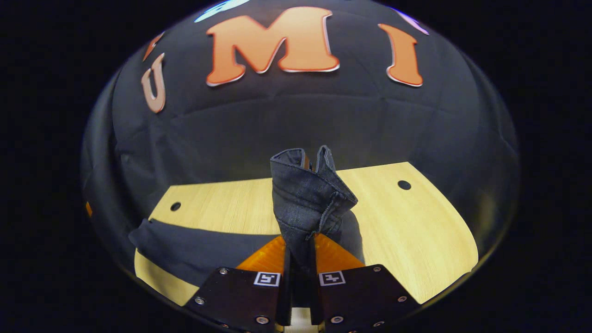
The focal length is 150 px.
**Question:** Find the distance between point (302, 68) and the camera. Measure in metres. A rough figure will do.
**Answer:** 0.29

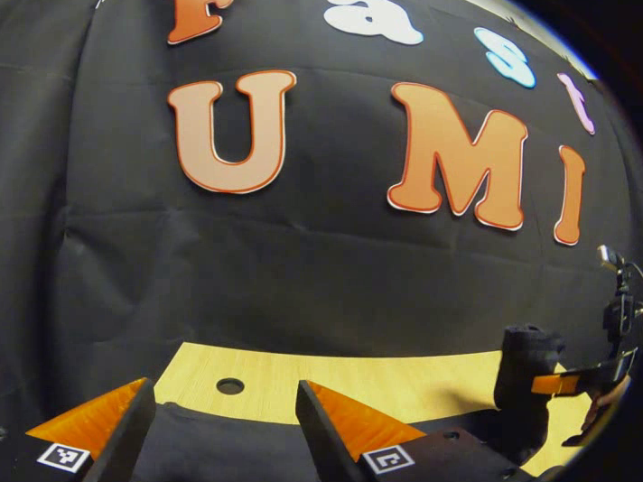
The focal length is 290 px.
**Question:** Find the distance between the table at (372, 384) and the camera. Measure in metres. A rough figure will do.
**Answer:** 0.60

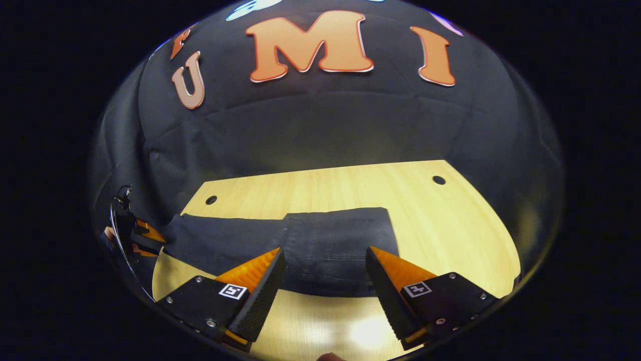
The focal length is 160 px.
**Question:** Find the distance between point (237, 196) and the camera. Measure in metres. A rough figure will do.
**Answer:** 0.54

